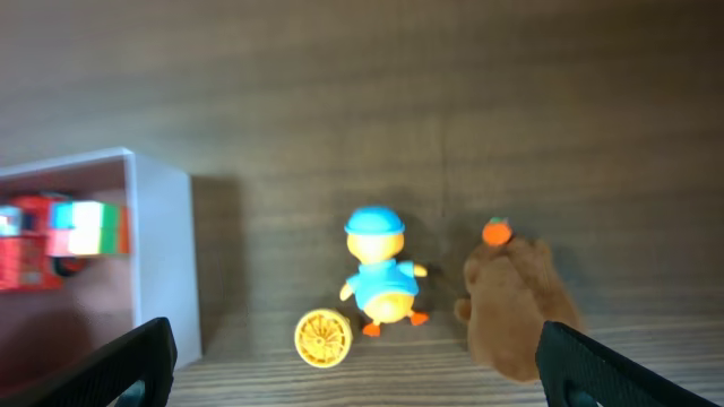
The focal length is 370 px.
Estimate the physical length of the blue cap from the picture.
[1] 4 centimetres
[2] 3 centimetres

[1] 4 centimetres

Who's closer to the camera, the plush toy at pixel <514, 284> or the yellow wheel?
[1] the plush toy
[2] the yellow wheel

[1] the plush toy

Determine whether the yellow wheel is narrower than 10 centimetres.
[1] No
[2] Yes

[2] Yes

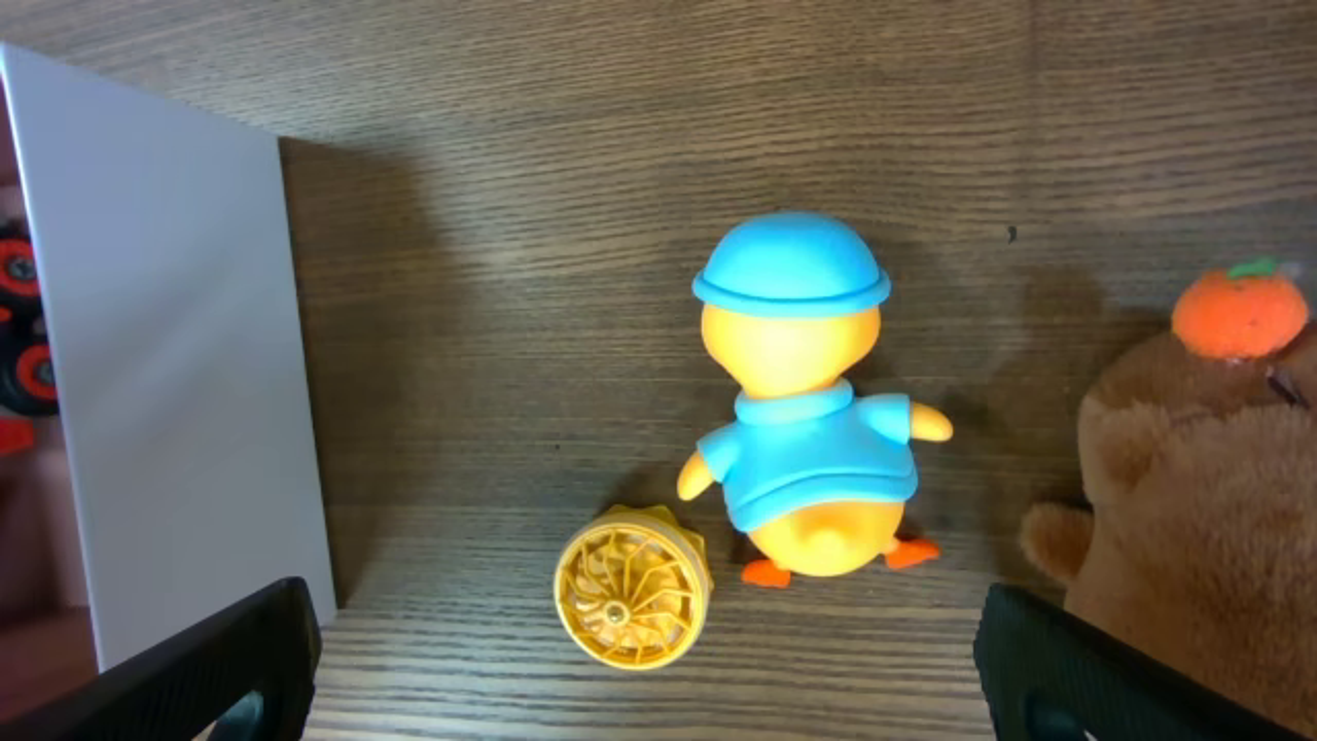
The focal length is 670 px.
Who's closer to the camera, the yellow wheel or the brown plush bear?
[1] the brown plush bear
[2] the yellow wheel

[1] the brown plush bear

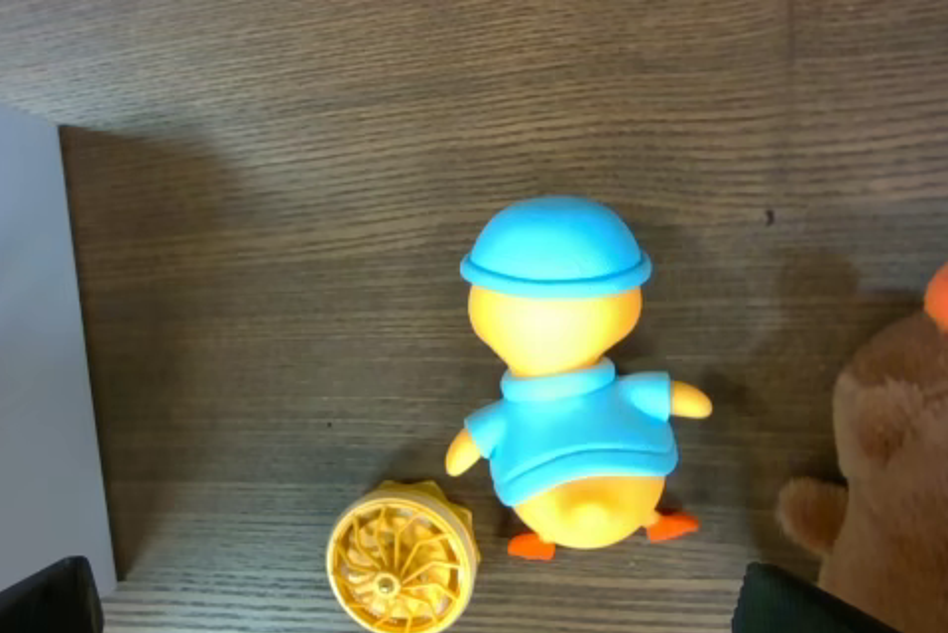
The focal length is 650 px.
Who's closer to the camera, the blue cap or the yellow wheel?
[1] the yellow wheel
[2] the blue cap

[2] the blue cap

